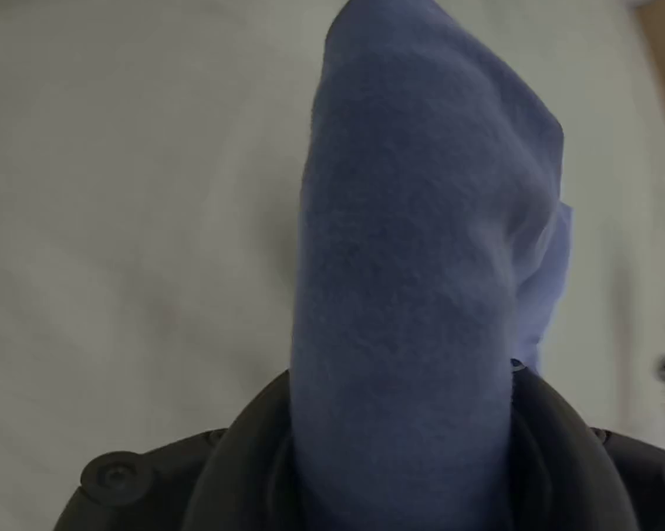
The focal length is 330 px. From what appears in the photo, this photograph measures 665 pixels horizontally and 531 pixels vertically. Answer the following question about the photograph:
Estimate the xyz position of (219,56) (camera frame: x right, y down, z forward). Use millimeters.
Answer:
(-57, -91, 129)

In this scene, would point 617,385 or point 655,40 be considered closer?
point 617,385

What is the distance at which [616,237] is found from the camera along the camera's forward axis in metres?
0.266

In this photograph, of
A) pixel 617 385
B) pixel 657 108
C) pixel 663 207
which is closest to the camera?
pixel 617 385

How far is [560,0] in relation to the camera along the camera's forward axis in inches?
10.51

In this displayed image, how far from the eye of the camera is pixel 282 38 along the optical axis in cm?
14.0

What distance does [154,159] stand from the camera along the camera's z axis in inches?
4.76

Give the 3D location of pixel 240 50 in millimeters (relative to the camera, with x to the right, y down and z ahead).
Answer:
(-48, -97, 132)

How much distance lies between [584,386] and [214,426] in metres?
0.294

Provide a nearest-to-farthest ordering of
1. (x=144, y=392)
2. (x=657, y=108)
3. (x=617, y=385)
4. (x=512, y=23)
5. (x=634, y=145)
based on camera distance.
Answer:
(x=144, y=392), (x=512, y=23), (x=617, y=385), (x=634, y=145), (x=657, y=108)

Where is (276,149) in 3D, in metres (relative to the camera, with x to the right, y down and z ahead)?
(-0.026, -0.050, 0.140)

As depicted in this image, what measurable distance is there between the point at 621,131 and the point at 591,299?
0.262 m

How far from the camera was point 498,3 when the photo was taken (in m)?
0.208

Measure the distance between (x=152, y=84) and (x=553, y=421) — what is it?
7.02 inches

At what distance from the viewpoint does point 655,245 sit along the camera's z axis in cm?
33.0

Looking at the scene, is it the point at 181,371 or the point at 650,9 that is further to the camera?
the point at 650,9

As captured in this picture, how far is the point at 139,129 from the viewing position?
4.64 inches

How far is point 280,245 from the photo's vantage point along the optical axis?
14.0 centimetres

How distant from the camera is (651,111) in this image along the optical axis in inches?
15.67

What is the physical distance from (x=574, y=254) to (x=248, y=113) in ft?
0.862

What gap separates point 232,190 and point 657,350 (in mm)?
573

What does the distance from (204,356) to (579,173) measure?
0.318 metres

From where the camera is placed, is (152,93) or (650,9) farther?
(650,9)
